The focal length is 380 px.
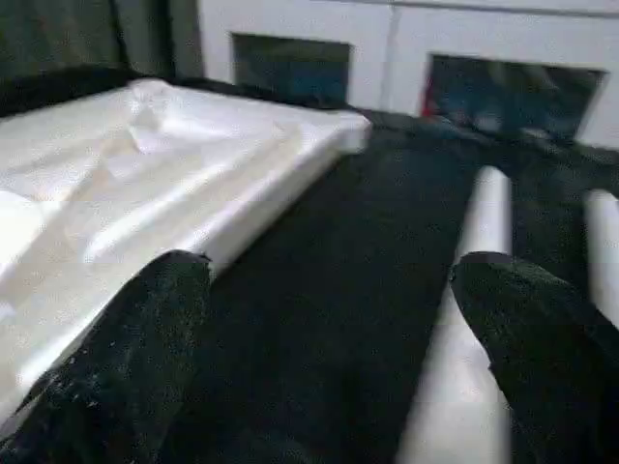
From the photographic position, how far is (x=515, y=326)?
0.259ft

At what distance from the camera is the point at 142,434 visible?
64 millimetres

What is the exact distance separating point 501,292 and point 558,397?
0.022 m

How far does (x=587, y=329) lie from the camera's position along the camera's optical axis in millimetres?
64

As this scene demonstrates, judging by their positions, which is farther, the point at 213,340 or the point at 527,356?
the point at 213,340

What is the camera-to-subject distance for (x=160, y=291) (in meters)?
0.074

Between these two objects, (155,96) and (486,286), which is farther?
(155,96)

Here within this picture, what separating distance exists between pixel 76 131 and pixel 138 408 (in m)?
0.499

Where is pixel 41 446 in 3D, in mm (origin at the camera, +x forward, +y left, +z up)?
(46, 33, -26)

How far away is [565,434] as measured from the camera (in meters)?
0.066

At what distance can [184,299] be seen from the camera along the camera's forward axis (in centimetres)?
8.1

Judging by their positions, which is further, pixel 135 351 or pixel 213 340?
pixel 213 340

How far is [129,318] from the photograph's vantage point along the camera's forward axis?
0.066 m

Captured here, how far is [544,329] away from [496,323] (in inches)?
0.54

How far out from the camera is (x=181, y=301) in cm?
8.0

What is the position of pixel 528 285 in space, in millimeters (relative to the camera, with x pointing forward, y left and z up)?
(77, -45, -11)
